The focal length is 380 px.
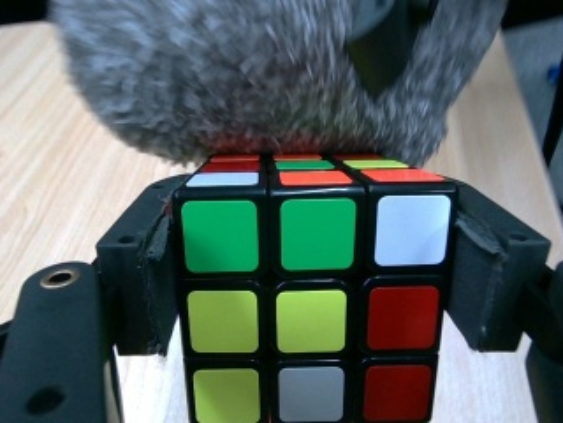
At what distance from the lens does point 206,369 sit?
8.4 centimetres

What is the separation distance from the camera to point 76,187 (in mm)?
291

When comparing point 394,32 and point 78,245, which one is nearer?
point 394,32

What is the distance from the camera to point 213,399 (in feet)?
0.28

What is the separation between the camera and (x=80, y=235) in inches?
10.27

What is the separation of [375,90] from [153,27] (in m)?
0.06

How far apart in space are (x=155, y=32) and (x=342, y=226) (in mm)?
60

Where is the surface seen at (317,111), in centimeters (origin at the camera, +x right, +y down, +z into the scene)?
(1.0, -2.7, 10.4)

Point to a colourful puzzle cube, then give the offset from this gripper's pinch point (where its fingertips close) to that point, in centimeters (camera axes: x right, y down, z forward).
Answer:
(312,291), offset (-0.3, 1.5, -3.1)

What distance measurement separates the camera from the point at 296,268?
0.08m

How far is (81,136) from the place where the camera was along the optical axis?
329 millimetres

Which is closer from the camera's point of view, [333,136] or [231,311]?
[231,311]

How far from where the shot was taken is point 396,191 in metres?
0.07

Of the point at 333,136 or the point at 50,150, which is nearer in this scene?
the point at 333,136

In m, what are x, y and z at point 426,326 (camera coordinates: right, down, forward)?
(0.031, 0.025, 0.082)

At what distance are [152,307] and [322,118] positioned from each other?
2.59 inches

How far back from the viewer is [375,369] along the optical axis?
0.278ft

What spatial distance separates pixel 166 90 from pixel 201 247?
42mm
